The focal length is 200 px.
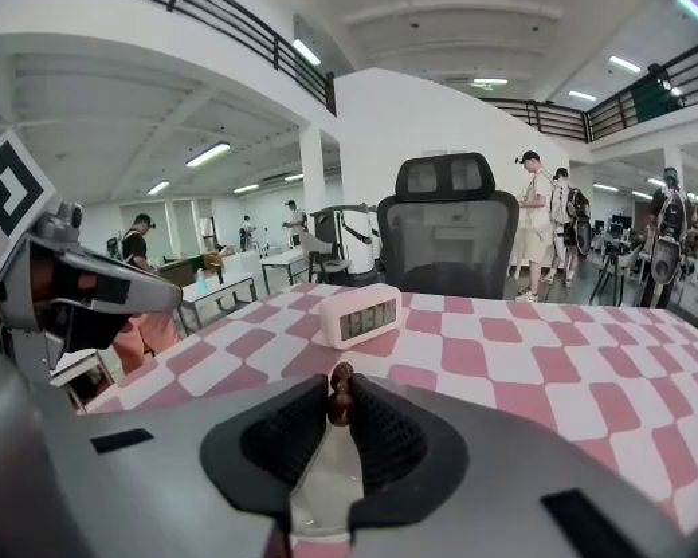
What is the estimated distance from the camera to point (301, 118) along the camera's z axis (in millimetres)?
2366

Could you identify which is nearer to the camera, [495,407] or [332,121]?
[495,407]

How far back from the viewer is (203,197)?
17.179ft

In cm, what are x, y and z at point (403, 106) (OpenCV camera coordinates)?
(96.5, -293.8, 279.1)

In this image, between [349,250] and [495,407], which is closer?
[495,407]

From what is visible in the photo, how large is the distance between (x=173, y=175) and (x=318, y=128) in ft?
13.155

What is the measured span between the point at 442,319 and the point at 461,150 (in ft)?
11.735

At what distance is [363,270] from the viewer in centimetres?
266.4

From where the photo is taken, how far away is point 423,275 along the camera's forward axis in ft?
2.529

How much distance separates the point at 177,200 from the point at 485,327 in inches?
303.27

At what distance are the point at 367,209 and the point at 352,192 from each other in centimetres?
127.3

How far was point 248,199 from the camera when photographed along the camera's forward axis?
19.470 ft

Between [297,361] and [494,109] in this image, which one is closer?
[297,361]

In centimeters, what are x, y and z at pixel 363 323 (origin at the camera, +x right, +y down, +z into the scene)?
(2.3, 7.3, 32.4)

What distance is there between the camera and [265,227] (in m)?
6.238

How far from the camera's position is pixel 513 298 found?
7.317ft

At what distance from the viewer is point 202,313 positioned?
83.32 inches

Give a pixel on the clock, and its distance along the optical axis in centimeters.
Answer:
(363, 315), 32.0 centimeters
